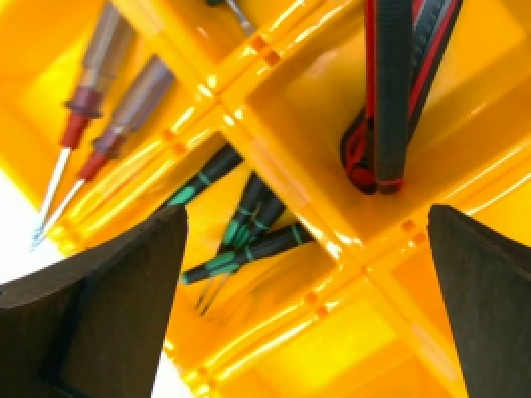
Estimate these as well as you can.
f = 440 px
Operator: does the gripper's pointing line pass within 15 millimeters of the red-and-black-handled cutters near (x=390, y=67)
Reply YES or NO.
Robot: NO.
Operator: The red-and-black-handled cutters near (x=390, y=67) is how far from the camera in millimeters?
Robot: 192 millimeters.
